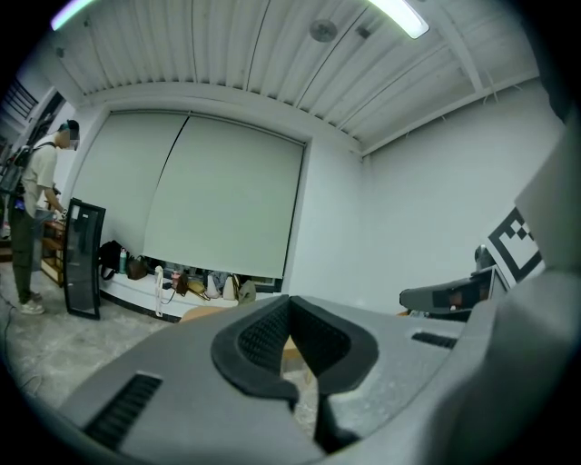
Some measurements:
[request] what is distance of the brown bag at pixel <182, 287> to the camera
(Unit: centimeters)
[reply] 109.0 centimetres.
